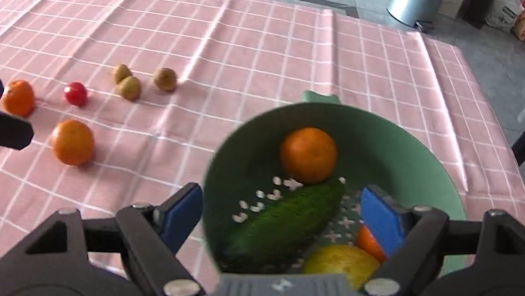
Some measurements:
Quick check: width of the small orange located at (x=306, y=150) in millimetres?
That'd be about 47mm.
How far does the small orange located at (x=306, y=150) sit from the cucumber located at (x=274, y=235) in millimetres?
Close to 80mm.
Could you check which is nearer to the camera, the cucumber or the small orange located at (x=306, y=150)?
Should be the cucumber.
